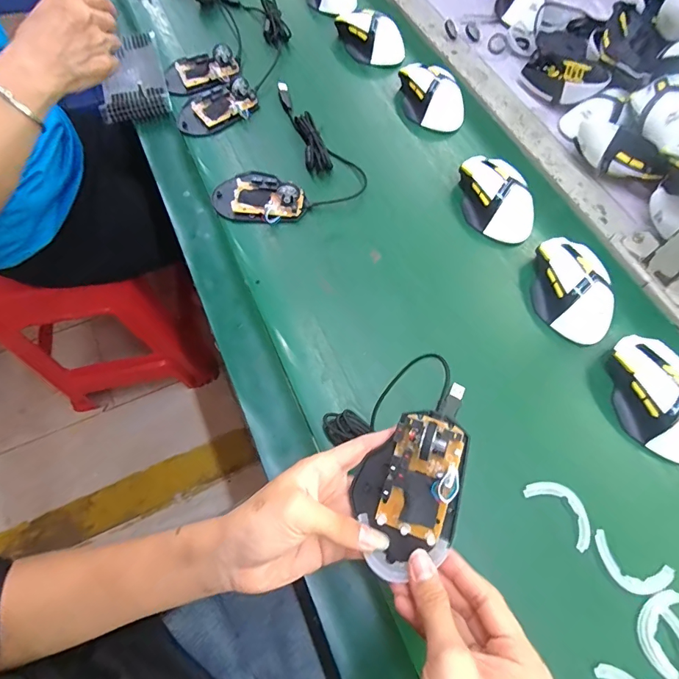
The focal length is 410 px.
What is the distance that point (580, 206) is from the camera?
498mm

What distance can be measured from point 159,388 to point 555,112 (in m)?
1.054

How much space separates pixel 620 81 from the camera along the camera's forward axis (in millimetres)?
543

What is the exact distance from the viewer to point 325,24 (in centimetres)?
62.9

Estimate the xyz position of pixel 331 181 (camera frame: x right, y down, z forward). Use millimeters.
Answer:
(-9, -191, 496)

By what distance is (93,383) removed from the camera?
3.241ft

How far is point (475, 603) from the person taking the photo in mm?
257

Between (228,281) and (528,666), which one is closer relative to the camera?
(528,666)

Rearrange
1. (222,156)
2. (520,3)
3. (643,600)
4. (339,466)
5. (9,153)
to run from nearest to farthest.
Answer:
(339,466) < (643,600) < (9,153) < (222,156) < (520,3)

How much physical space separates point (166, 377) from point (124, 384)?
0.101 m

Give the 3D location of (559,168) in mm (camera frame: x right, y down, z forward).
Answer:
(281, -218, 524)

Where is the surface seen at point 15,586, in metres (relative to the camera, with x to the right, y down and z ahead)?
(-0.233, 0.178, 0.295)

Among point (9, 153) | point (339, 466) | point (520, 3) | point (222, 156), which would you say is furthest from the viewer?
point (520, 3)

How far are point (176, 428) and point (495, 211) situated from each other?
0.946 metres

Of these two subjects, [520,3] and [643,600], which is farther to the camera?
[520,3]

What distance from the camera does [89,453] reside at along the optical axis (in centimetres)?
104.5

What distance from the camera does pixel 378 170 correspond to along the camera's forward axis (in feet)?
1.649

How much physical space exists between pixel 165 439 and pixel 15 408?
1.487ft

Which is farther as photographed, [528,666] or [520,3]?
[520,3]

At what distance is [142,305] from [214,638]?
2.141ft

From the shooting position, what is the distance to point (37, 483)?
1002 millimetres

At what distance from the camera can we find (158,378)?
1.076m

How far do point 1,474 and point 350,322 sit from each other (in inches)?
41.46
